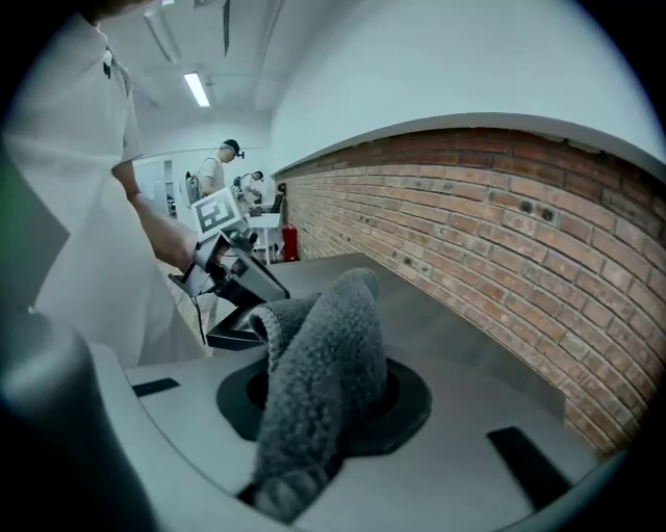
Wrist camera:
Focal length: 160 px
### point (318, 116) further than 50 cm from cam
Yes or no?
yes

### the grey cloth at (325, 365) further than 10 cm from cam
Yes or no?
no

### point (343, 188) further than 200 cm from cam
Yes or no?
no

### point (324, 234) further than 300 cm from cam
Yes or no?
no

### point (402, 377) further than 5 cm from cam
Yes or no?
yes

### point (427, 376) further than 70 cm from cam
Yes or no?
no

